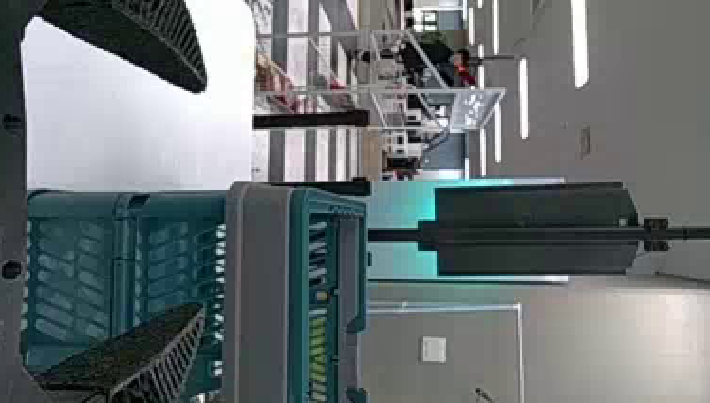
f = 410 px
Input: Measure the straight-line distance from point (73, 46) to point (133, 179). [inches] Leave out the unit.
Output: 6.0
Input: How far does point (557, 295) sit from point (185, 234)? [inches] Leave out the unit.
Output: 87.0
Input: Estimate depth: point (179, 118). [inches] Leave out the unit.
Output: 23.0
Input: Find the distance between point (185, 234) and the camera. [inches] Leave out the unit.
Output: 12.6
